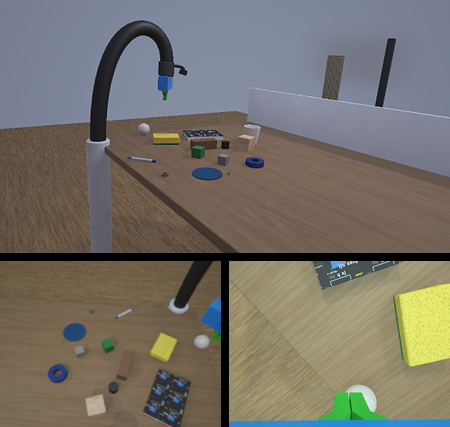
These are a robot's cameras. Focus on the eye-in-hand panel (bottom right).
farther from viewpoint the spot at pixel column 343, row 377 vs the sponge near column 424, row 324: the spot at pixel column 343, row 377
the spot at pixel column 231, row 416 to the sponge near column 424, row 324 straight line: 1.518m
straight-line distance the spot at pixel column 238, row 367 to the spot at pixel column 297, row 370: 0.399m
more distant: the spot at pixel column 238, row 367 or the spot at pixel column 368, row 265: the spot at pixel column 238, row 367
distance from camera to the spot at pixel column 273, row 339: 1.190m
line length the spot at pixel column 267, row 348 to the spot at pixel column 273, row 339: 0.079m
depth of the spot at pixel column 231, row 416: 1.336m
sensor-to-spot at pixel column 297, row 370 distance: 1.247m
